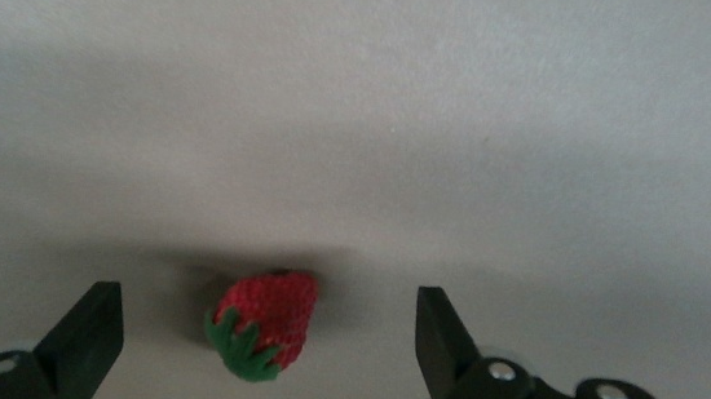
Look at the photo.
Fingertips: closer than 3.2 cm to the strawberry?
[A] Yes [B] No
A
